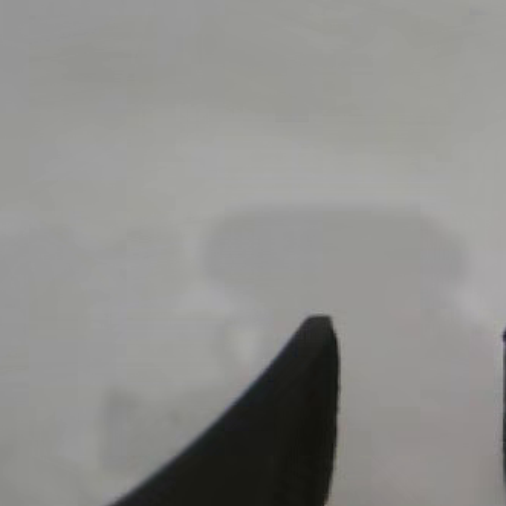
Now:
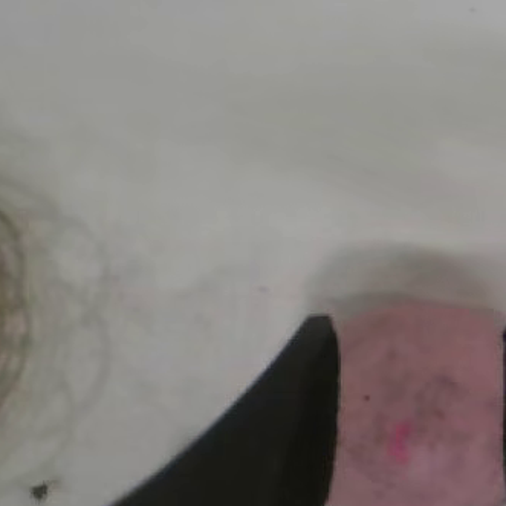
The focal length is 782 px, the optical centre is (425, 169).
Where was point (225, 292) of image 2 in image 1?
out of view
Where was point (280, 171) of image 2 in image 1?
hidden
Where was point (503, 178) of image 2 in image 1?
[437, 488]
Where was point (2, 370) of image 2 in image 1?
out of view
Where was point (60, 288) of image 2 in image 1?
out of view
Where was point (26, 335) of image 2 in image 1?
out of view
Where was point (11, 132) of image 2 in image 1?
out of view
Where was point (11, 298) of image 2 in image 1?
out of view
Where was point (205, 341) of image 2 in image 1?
out of view
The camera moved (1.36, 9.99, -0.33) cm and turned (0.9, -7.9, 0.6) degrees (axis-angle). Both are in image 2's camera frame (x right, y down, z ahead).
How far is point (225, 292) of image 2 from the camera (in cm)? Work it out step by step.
In image 1: out of view, so can't triangulate
Depth by eye ≈ 24.0 cm
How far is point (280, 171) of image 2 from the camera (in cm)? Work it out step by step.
In image 1: hidden, so can't triangulate
Depth by eye ≈ 24.7 cm
